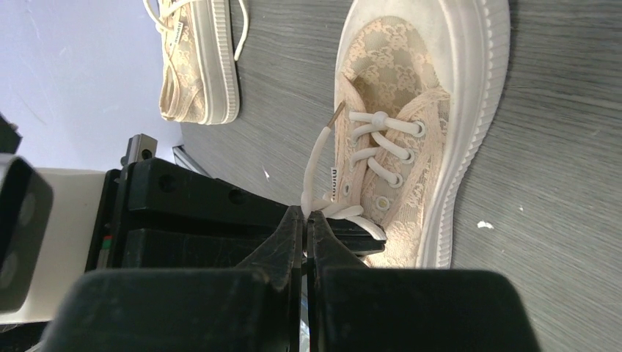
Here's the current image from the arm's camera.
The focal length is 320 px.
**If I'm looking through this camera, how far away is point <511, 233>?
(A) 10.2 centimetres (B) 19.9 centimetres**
B

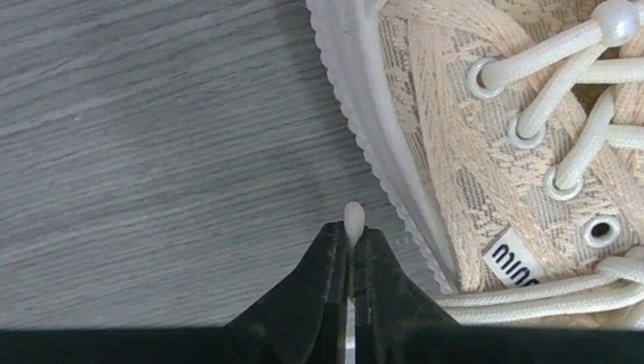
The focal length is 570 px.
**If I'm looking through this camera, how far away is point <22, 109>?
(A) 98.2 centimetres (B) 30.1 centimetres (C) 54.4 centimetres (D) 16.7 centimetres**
D

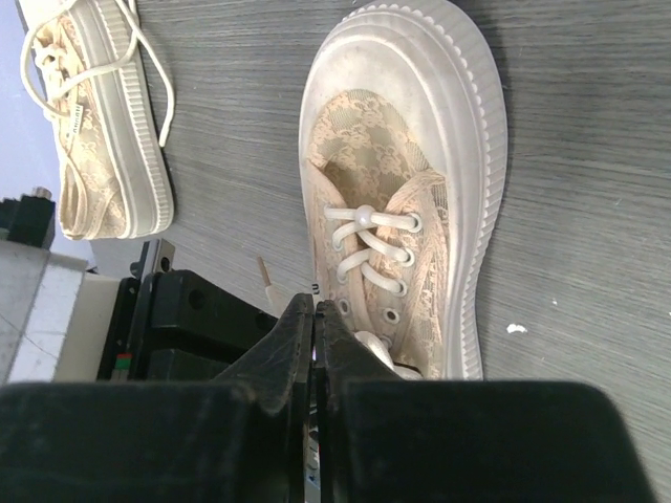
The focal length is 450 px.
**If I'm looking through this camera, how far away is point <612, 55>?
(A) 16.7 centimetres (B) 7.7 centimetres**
A

